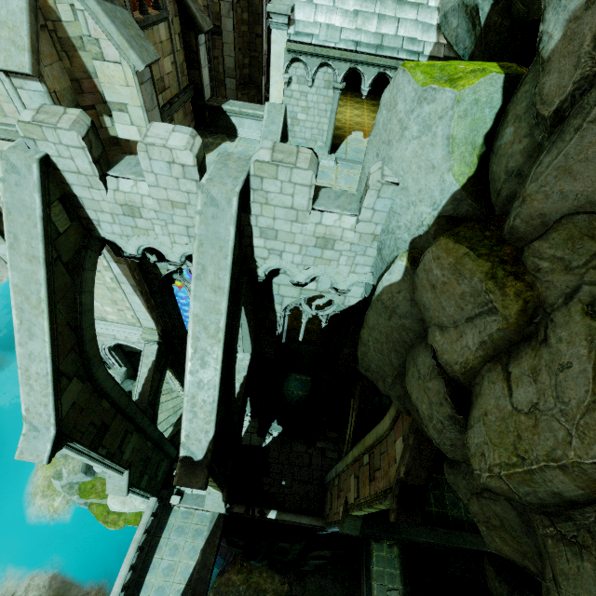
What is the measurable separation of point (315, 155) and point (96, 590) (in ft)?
113

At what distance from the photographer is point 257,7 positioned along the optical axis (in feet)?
54.1

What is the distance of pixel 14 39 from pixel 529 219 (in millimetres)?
9503

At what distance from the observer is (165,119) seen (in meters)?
9.12

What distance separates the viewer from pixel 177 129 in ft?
19.9

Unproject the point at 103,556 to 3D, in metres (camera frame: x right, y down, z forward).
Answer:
(-16.10, 21.42, 24.70)

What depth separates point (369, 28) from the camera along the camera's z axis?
924cm

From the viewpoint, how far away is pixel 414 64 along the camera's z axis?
5070mm

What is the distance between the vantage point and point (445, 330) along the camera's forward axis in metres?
5.50

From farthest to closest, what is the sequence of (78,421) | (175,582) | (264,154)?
(175,582) > (78,421) > (264,154)

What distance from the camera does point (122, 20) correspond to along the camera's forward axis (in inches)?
251

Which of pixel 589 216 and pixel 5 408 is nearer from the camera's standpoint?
pixel 589 216

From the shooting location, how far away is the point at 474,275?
184 inches

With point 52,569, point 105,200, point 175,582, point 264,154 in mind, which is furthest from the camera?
point 52,569

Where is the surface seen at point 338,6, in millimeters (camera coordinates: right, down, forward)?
(1252, -9024, 9211)

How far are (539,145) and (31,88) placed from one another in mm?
9465

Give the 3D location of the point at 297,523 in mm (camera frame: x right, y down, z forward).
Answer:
(-26, 12599, 16625)

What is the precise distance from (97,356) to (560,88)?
38.0 ft

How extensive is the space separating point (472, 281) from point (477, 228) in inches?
37.5

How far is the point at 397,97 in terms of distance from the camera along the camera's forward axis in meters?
5.39

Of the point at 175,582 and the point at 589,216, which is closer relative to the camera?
the point at 589,216

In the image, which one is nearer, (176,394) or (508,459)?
(508,459)

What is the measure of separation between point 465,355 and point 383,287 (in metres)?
2.14
